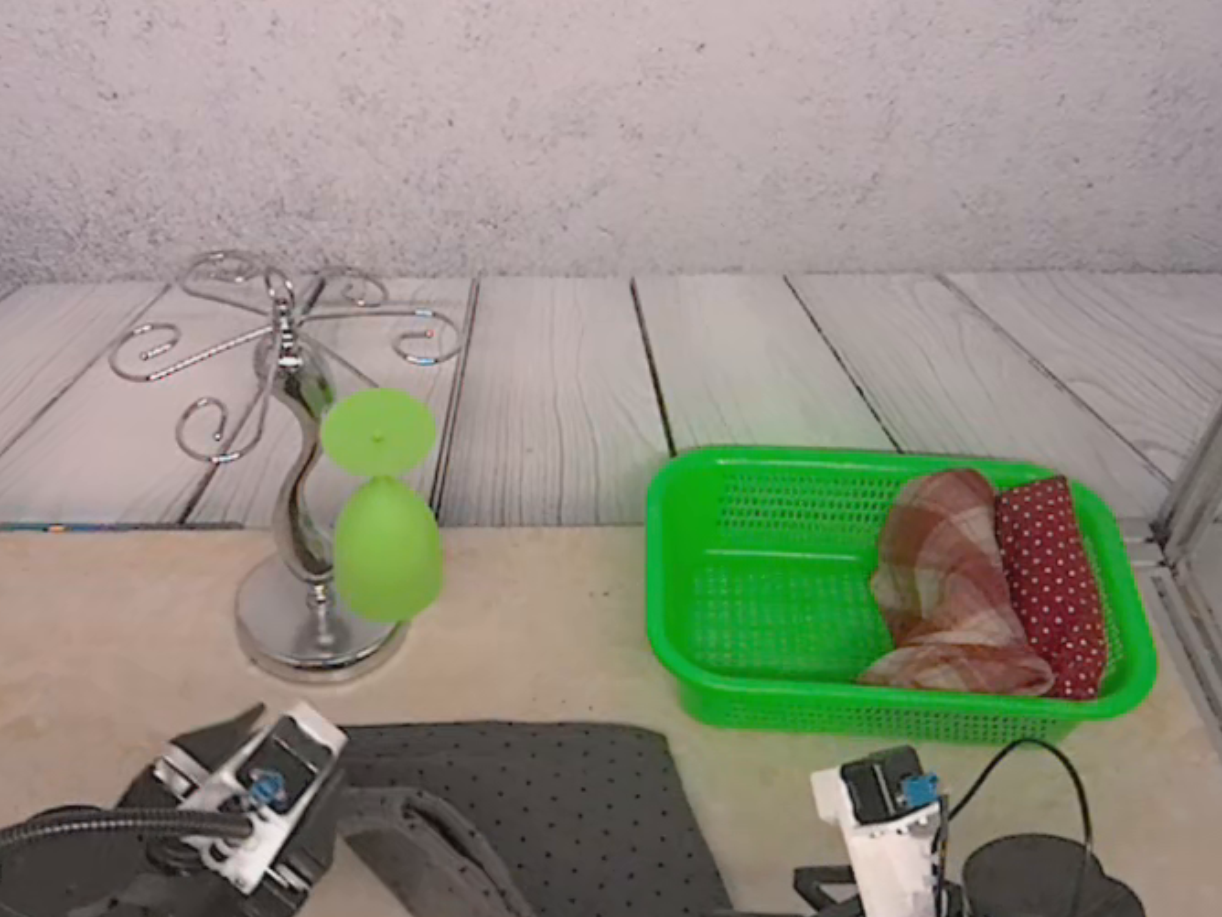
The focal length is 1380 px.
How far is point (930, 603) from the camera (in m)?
1.079
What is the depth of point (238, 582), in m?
1.194
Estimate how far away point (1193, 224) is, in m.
1.046
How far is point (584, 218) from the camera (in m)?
1.046
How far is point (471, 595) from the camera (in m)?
1.208
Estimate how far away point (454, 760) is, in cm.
105.1
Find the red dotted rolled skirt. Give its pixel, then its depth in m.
(1049, 581), 1.071 m
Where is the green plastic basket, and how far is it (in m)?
(761, 562), 1.202 m
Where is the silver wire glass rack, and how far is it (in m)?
(293, 626), 1.167 m
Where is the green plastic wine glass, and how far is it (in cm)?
(386, 559), 100.3 cm
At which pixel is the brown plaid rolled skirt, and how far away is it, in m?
(943, 582), 1.062 m
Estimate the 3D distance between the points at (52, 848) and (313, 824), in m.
0.159
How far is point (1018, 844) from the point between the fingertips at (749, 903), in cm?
19.0
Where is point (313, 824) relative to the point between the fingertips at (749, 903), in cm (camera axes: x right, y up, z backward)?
-23.4, 5.4, 7.7
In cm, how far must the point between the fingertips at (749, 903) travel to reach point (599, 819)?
25.3
